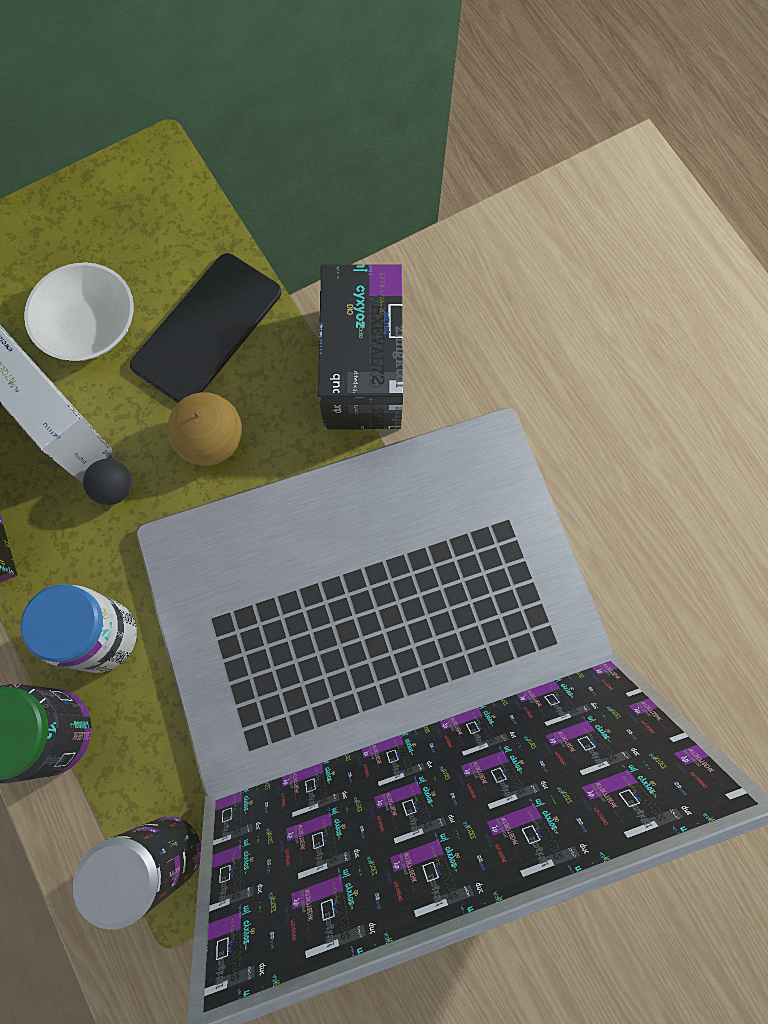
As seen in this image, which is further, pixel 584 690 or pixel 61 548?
pixel 61 548

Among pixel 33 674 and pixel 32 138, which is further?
pixel 32 138

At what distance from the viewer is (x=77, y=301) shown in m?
0.748

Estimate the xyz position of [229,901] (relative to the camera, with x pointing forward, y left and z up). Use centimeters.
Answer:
(50.9, 9.8, -24.7)

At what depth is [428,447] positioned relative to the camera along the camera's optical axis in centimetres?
70.3

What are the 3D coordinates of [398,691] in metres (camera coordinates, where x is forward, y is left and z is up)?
(0.648, -0.012, -0.145)

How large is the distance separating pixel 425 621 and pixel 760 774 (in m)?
0.295

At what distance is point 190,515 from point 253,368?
15.0 centimetres

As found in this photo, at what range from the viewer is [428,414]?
725 mm

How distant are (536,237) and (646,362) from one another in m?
0.161

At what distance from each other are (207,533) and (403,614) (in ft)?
0.589

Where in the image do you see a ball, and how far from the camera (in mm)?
(107, 482), 667 mm

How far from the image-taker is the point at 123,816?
0.636 m

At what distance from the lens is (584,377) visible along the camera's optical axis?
0.734 metres

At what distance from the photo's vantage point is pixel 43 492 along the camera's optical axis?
0.704 m

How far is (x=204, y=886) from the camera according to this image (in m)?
0.530

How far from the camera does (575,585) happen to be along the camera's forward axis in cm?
67.2

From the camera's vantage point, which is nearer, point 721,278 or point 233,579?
point 233,579

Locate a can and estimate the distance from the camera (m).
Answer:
(135, 871), 0.501 m
